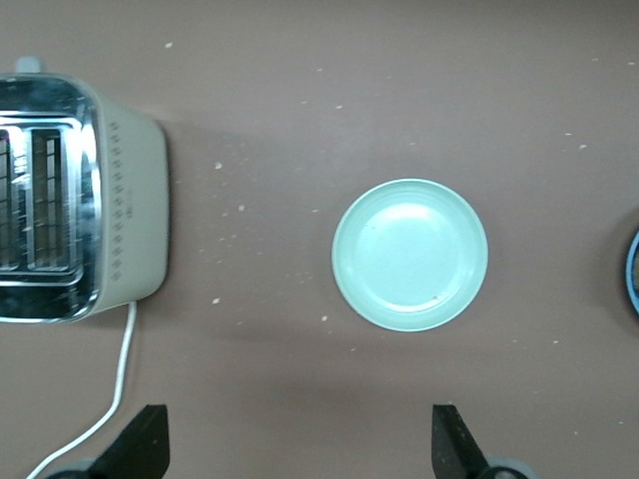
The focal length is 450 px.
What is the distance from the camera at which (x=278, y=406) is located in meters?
0.619

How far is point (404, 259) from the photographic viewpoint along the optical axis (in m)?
0.594

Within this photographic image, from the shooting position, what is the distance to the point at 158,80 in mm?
614

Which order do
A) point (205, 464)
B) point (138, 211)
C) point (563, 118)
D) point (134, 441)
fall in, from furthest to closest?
point (205, 464) → point (563, 118) → point (138, 211) → point (134, 441)

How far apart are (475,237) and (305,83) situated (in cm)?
30.3

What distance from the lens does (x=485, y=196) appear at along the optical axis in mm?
588

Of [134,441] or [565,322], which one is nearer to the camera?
[134,441]

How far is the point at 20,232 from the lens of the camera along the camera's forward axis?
1.465 feet

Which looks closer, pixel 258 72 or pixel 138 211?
pixel 138 211

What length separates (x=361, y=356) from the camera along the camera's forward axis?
23.94 inches

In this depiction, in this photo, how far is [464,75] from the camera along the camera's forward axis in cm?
58.4

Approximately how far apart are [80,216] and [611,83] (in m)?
0.653

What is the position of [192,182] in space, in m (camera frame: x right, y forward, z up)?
(-0.174, 0.616, 0.077)

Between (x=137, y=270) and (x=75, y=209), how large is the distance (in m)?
0.111

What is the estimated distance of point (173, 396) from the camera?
0.630 metres

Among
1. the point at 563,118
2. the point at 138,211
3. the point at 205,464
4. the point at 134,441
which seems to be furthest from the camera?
the point at 205,464

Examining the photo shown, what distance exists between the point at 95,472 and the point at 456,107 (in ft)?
1.896

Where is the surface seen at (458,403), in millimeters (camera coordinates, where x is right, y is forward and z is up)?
(190, 601, -224)

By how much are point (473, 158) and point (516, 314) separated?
0.216m

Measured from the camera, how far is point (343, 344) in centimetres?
60.9

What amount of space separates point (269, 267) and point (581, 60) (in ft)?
1.619

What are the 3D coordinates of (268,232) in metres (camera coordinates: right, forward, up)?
(-0.070, 0.611, 0.009)

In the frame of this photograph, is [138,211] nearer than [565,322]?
Yes
